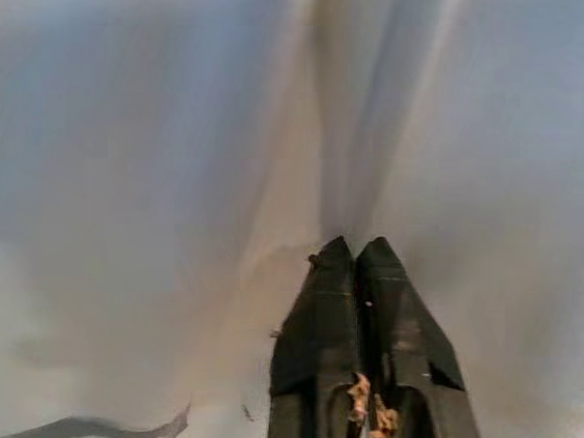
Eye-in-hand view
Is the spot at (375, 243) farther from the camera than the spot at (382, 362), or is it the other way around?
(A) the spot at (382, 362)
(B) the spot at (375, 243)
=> B
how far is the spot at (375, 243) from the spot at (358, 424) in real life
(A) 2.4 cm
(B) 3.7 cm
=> B
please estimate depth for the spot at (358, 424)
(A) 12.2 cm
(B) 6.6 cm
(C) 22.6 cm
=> B
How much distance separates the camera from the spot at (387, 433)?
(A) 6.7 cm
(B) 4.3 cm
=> A
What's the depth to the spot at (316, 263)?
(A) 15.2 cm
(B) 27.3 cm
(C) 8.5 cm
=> C
